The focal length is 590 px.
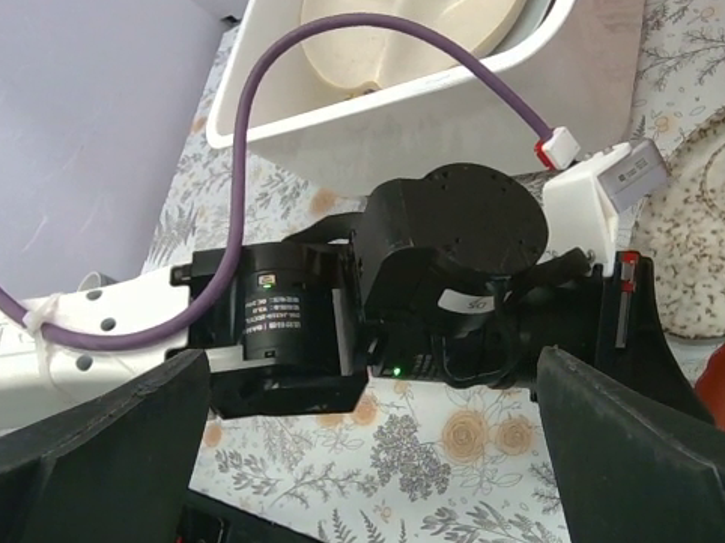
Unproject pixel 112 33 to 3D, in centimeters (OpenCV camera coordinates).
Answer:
(-38.4, -36.4, 92.0)

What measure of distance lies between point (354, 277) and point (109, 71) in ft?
2.653

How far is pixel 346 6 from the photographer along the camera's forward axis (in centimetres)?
52.3

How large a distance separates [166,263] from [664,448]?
847 millimetres

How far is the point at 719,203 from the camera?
37.9cm

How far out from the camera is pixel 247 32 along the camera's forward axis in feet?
1.850

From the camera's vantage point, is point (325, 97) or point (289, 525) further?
point (325, 97)

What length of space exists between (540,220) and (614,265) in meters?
0.076

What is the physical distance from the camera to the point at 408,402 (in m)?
0.492

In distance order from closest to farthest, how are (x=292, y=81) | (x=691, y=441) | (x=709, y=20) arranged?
(x=691, y=441) → (x=709, y=20) → (x=292, y=81)

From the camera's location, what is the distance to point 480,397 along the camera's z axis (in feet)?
1.473

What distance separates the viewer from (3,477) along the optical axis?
0.231 ft

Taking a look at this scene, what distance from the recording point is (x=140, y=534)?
10.6cm

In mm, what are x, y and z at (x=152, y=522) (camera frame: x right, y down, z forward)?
(-40, 48, 111)

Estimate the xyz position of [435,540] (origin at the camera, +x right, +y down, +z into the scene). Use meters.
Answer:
(0.054, 0.200, 0.430)

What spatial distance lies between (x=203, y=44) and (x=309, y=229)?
0.858 metres

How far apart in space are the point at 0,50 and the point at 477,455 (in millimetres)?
811

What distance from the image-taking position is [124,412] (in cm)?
10.0

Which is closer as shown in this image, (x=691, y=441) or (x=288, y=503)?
(x=691, y=441)

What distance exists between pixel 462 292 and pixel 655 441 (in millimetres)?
147

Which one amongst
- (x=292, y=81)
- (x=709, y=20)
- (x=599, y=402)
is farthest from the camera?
(x=292, y=81)

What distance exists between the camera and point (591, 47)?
354mm

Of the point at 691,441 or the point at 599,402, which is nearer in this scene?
the point at 691,441
